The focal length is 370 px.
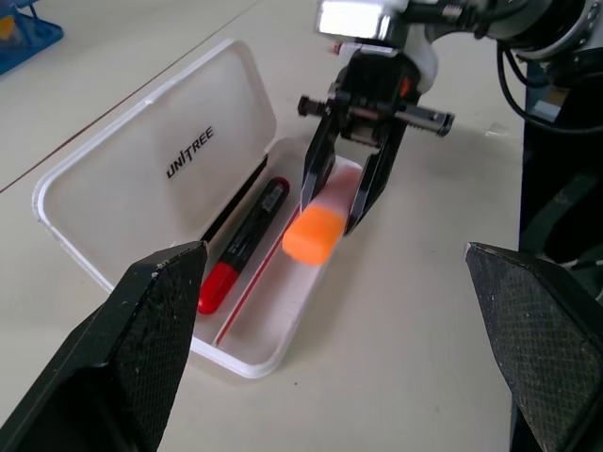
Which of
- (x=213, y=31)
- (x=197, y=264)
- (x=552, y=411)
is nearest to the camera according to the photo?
(x=552, y=411)

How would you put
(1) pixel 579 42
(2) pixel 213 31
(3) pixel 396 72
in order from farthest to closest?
(2) pixel 213 31 → (1) pixel 579 42 → (3) pixel 396 72

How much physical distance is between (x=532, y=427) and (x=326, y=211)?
6.99 inches

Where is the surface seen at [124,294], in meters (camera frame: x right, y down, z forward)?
(-0.032, 0.012, 0.067)

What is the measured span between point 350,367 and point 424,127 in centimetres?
15.7

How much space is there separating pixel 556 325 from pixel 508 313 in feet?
0.051

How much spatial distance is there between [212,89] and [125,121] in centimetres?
8.0

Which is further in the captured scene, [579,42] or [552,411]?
[579,42]

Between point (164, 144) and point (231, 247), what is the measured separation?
8.1 cm

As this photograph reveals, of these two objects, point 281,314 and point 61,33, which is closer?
point 281,314

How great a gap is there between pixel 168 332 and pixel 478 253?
0.251 feet

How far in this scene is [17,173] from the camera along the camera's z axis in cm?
29.1

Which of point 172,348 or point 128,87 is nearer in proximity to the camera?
point 172,348

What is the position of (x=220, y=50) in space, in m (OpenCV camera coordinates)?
(-0.058, -0.128, 0.266)

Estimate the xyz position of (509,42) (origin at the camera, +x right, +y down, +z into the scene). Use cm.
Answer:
(16.2, -14.4, 28.7)

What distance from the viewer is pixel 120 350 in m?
0.058

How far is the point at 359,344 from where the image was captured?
246 mm

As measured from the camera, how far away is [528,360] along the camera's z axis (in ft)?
0.243

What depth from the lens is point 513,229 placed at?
33.2 centimetres

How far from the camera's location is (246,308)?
24.7 cm

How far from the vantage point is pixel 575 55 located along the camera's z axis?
283mm

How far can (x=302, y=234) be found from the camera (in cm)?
22.5

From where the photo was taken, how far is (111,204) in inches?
8.13
